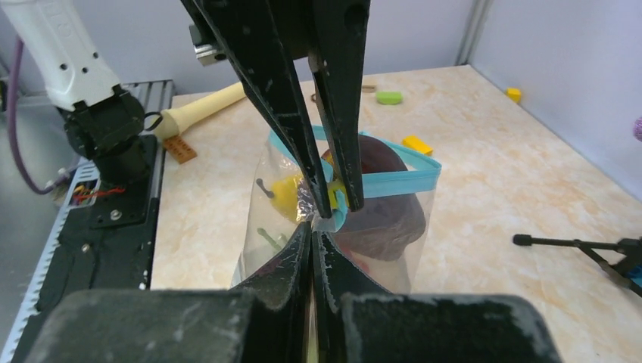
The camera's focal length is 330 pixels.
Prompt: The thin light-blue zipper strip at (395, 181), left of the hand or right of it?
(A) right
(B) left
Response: (A)

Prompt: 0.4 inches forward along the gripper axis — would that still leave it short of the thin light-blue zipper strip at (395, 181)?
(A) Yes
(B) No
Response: (A)

